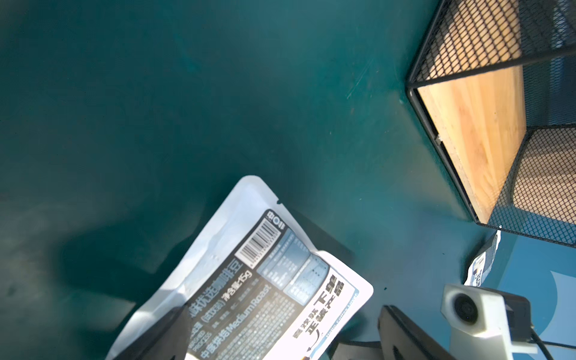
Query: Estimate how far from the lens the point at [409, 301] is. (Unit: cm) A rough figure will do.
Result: 24
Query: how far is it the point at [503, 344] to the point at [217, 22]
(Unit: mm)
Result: 231
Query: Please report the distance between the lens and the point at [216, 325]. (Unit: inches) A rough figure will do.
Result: 4
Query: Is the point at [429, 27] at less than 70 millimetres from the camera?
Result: No.
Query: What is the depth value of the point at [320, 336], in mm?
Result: 136
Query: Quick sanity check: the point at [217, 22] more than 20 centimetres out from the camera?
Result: No.
